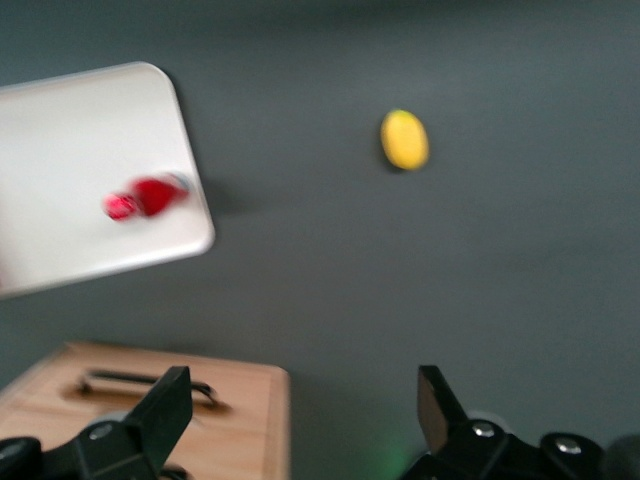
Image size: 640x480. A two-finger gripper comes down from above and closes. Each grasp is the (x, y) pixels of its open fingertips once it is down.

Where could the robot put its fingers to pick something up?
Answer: [[399, 107], [403, 171]]

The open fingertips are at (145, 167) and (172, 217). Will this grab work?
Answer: No

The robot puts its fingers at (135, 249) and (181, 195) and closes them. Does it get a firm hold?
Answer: No

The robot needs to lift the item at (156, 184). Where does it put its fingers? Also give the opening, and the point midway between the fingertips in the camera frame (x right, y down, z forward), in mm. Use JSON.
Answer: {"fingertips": [[111, 230], [157, 175]], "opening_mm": 74, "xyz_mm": [-188, -37, 379]}

